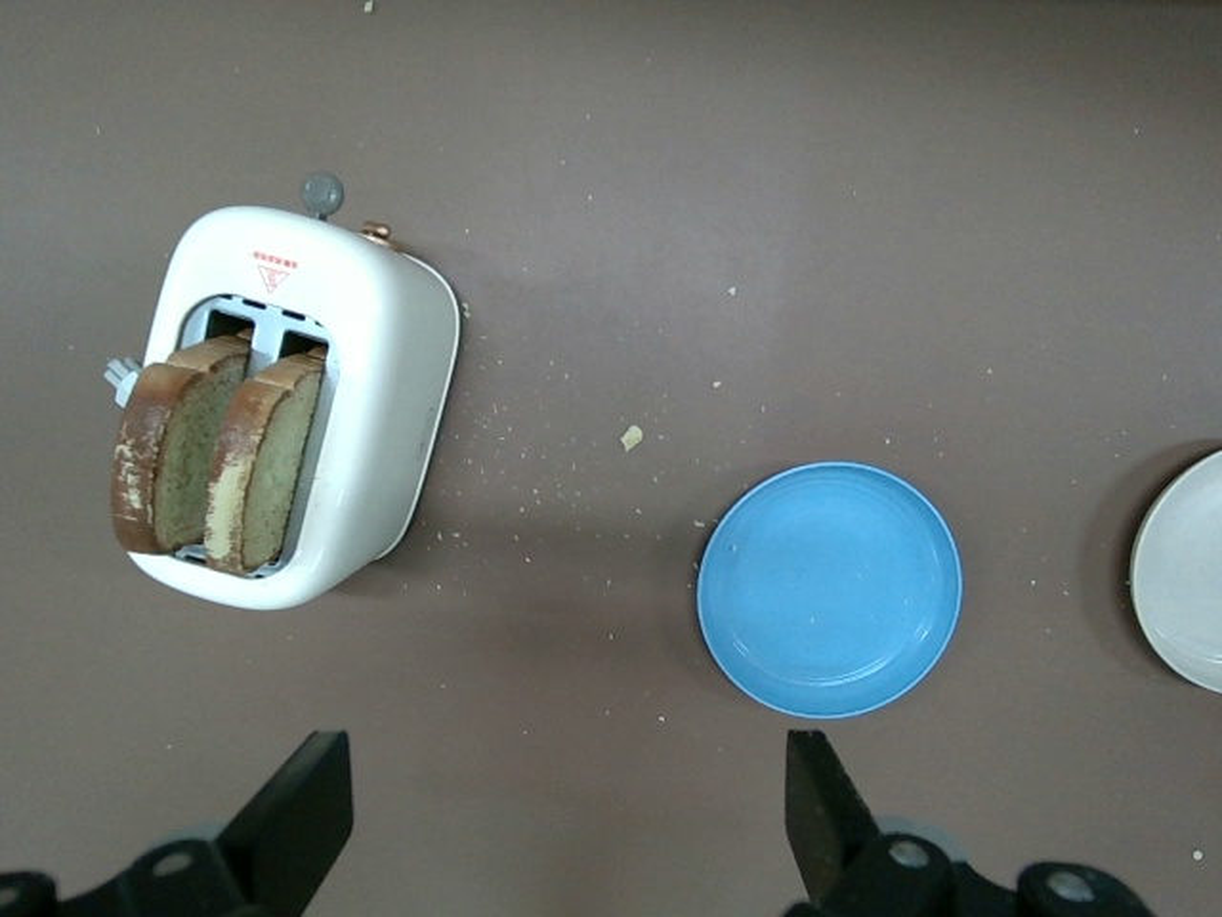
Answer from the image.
Query: Does the blue plate measure less than 47 centimetres from side to side? Answer yes or no.
Result: Yes.
Query: Could you estimate how far the blue plate is from the camera (cm)?
Result: 56.8 centimetres.
